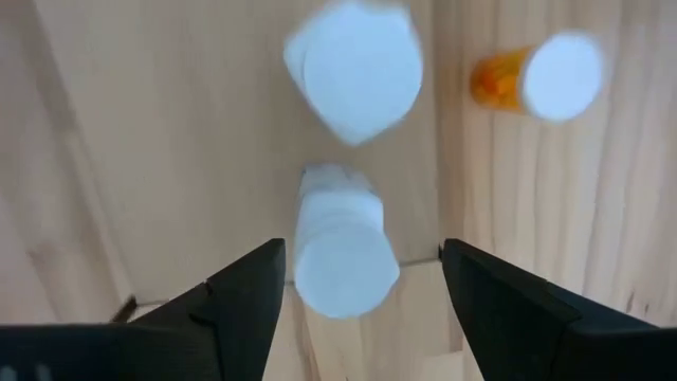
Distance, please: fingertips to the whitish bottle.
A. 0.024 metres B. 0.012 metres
B

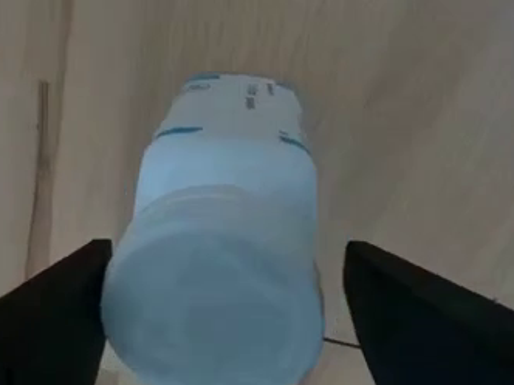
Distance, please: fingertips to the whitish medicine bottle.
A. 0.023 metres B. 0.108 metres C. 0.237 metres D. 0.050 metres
A

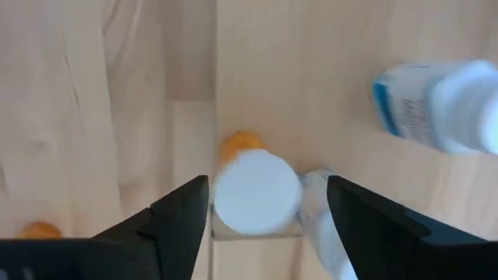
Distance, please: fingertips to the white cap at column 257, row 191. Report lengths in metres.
0.017 metres

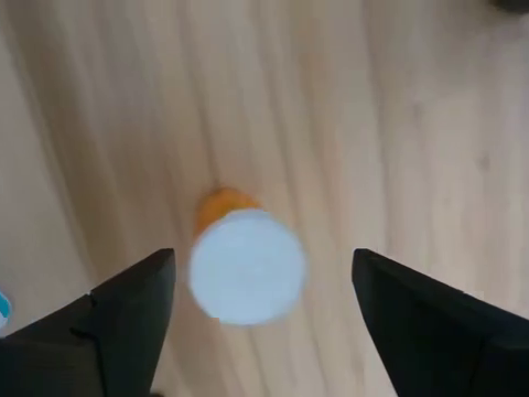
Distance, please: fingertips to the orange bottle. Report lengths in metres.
0.029 metres

